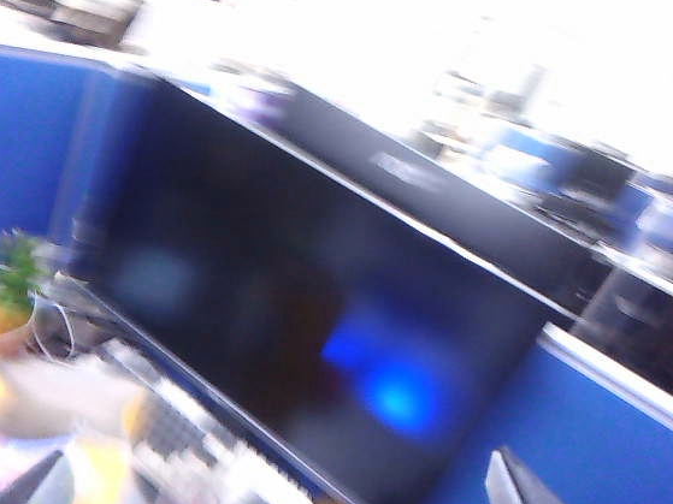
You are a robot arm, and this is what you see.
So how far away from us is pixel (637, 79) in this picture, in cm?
294.5 centimeters from the camera.
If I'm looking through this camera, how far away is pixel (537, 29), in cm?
It's about 304.4 centimeters away.
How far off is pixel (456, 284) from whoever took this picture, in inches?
Approximately 23.1 inches.
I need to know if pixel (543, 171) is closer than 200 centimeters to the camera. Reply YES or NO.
NO.
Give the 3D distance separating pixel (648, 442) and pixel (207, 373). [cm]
The distance is about 55.9 centimeters.
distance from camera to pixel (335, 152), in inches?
Looks like 37.0 inches.
